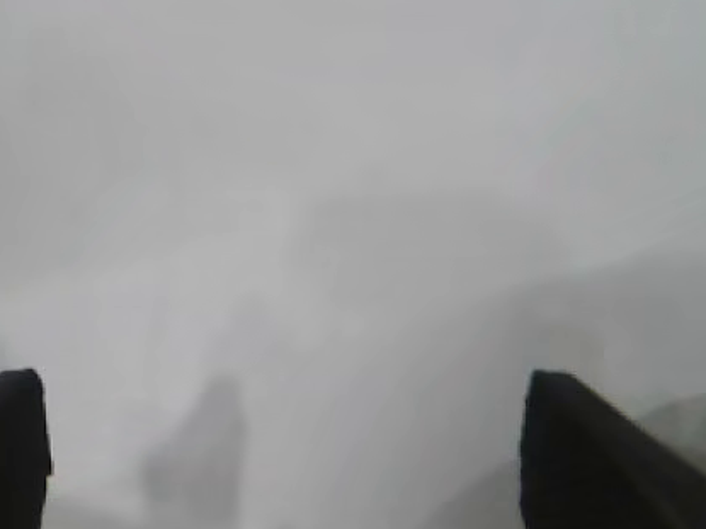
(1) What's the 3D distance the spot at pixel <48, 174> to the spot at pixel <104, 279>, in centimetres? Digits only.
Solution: 3.8
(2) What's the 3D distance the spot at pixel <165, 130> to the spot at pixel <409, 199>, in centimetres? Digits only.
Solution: 8.8
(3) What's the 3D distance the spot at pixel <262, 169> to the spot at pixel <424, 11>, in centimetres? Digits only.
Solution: 9.6
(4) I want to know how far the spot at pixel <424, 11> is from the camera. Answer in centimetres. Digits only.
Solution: 33.6
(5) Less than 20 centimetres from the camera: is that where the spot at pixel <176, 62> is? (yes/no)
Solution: no
